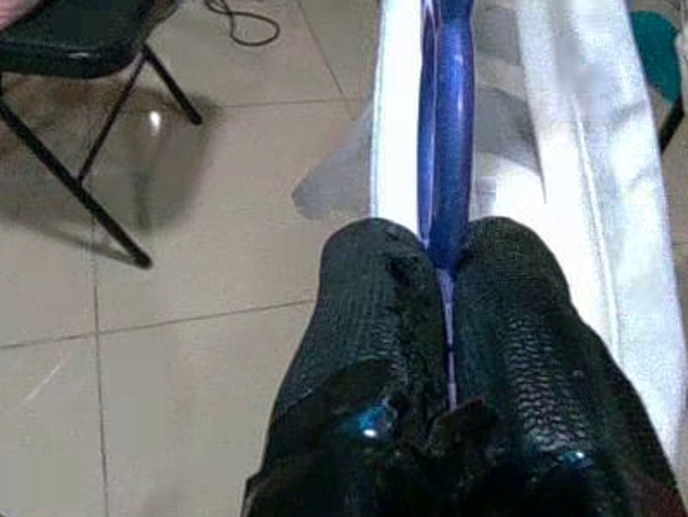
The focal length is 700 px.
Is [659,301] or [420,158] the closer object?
[420,158]

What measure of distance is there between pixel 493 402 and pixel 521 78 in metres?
0.094

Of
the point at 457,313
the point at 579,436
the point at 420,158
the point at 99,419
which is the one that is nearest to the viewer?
the point at 579,436

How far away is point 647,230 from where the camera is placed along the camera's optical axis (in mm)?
143

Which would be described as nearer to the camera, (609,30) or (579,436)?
(579,436)

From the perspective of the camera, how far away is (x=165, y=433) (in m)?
0.974

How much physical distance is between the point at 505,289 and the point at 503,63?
0.079 metres

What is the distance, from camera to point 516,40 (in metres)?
0.142

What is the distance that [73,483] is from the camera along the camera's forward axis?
93.4cm

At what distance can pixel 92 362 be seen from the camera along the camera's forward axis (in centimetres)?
104.3

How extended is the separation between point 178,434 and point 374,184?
923mm

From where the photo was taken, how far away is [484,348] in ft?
0.230

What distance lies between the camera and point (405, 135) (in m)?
0.110

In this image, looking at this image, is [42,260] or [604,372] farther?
[42,260]

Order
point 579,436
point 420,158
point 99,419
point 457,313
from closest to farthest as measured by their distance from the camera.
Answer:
point 579,436, point 457,313, point 420,158, point 99,419

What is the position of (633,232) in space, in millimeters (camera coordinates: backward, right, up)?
(-142, 61, 5)

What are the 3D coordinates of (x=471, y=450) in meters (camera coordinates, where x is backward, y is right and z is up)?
(-0.064, 0.012, -0.017)

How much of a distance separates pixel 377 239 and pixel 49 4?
101.0 cm

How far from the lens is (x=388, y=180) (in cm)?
10.8

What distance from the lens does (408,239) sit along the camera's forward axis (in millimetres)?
86

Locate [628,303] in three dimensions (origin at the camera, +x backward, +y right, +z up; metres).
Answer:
(-0.136, 0.057, -0.009)

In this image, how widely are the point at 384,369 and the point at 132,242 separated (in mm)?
1130

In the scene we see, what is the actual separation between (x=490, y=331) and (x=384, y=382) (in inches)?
0.57
